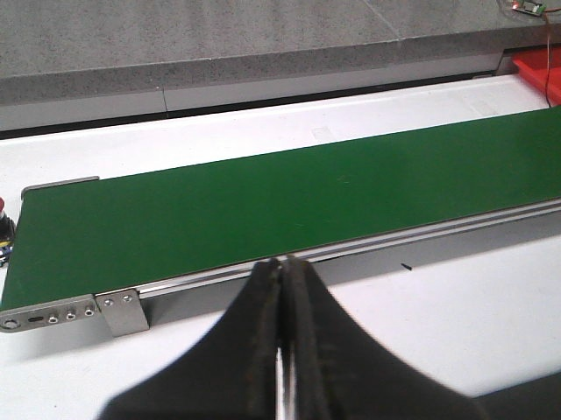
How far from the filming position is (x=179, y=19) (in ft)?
2.32

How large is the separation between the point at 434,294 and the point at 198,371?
43.1 cm

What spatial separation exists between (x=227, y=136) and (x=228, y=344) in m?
0.59

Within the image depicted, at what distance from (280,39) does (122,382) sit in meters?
0.51

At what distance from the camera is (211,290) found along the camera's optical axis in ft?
1.49

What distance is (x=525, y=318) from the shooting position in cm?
43.4

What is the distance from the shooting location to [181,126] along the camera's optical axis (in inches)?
26.01

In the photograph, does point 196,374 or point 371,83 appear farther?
point 371,83

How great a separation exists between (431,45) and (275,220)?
17.39 inches

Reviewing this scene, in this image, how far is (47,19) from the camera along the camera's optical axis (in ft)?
2.29

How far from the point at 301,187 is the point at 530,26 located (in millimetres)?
535

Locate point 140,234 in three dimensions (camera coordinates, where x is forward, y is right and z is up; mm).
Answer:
(418, -136, -42)

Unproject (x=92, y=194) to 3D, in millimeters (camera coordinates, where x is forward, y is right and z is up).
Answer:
(457, -199, -4)

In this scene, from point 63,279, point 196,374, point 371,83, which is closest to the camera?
point 196,374

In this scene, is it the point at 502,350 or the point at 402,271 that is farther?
the point at 402,271

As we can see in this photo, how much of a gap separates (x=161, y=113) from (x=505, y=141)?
1.596 ft

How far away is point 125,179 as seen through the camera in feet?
1.55

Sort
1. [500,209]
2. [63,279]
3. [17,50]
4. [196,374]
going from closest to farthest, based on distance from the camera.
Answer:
[196,374]
[63,279]
[500,209]
[17,50]

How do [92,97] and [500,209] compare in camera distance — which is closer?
[500,209]

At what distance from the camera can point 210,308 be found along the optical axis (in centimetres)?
43.8

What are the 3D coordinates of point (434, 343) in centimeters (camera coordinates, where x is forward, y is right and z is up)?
(41.4, 14.6, -14.6)

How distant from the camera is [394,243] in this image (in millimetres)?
433

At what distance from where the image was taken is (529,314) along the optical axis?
438 millimetres
